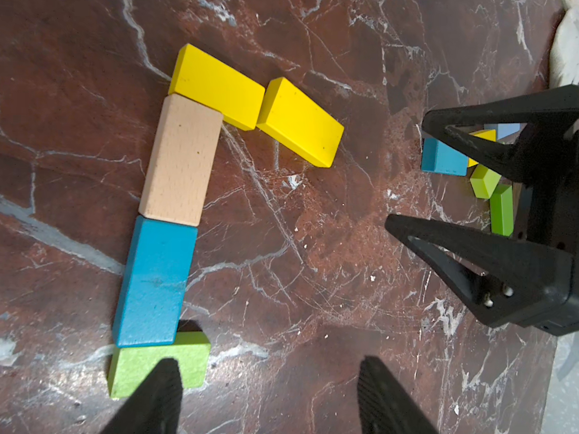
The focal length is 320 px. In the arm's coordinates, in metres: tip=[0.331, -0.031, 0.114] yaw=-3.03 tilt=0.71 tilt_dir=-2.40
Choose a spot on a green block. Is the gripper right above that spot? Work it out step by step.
Green block: at (134, 362)
Where the gripper would land: (174, 284)
Error right in the picture ≈ -0.020 m
Error up in the picture ≈ -0.035 m
Picture right, in the arm's axes = (cos(yaw), sin(yaw)) = (cos(-3.03), sin(-3.03)) = (-0.994, -0.111)
Picture up, in the arm's axes = (-sin(yaw), cos(yaw)) = (0.111, -0.994)
Move = error right × picture right + error up × picture up = -0.020 × (-0.994, -0.111) + (-0.035) × (0.111, -0.994) = (0.016, 0.037) m
Goal = tip + move = (0.331, -0.031) + (0.016, 0.037) = (0.347, 0.006) m
Distance to move = √(0.016² + 0.037²) = 0.040 m
Lined up (within 0.02 m)? 0.040 ≥ 0.02, so no
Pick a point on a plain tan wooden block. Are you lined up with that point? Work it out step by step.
Plain tan wooden block: at (178, 174)
Where the gripper would land: (174, 284)
Error right in the picture ≈ 0.003 m
Error up in the picture ≈ 0.054 m
Picture right, in the arm's axes = (cos(yaw), sin(yaw)) = (cos(-3.03), sin(-3.03)) = (-0.994, -0.111)
Picture up, in the arm's axes = (-sin(yaw), cos(yaw)) = (0.111, -0.994)
Move = error right × picture right + error up × picture up = 0.003 × (-0.994, -0.111) + 0.054 × (0.111, -0.994) = (0.003, -0.054) m
Goal = tip + move = (0.331, -0.031) + (0.003, -0.054) = (0.334, -0.085) m
Distance to move = √(0.003² + (-0.054)²) = 0.054 m
Lined up (within 0.02 m)? 0.054 ≥ 0.02, so no
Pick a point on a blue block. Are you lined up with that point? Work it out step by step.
Blue block: at (162, 247)
Where the gripper would land: (174, 284)
Error right in the picture ≈ -0.006 m
Error up in the picture ≈ 0.019 m
Picture right, in the arm's axes = (cos(yaw), sin(yaw)) = (cos(-3.03), sin(-3.03)) = (-0.994, -0.111)
Picture up, in the arm's axes = (-sin(yaw), cos(yaw)) = (0.111, -0.994)
Move = error right × picture right + error up × picture up = -0.006 × (-0.994, -0.111) + 0.019 × (0.111, -0.994) = (0.008, -0.018) m
Goal = tip + move = (0.331, -0.031) + (0.008, -0.018) = (0.339, -0.049) m
Distance to move = √(0.008² + (-0.018)²) = 0.01970 m
Lined up (within 0.02 m)? 0.01970 < 0.02, so yes
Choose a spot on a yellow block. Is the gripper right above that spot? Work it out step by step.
Yellow block: at (206, 80)
Where the gripper would land: (174, 284)
Error right in the picture ≈ 0.019 m
Error up in the picture ≈ 0.099 m
Picture right, in the arm's axes = (cos(yaw), sin(yaw)) = (cos(-3.03), sin(-3.03)) = (-0.994, -0.111)
Picture up, in the arm's axes = (-sin(yaw), cos(yaw)) = (0.111, -0.994)
Move = error right × picture right + error up × picture up = 0.019 × (-0.994, -0.111) + 0.099 × (0.111, -0.994) = (-0.008, -0.101) m
Goal = tip + move = (0.331, -0.031) + (-0.008, -0.101) = (0.323, -0.132) m
Distance to move = √((-0.008)² + (-0.101)²) = 0.101 m
Lined up (within 0.02 m)? 0.101 ≥ 0.02, so no
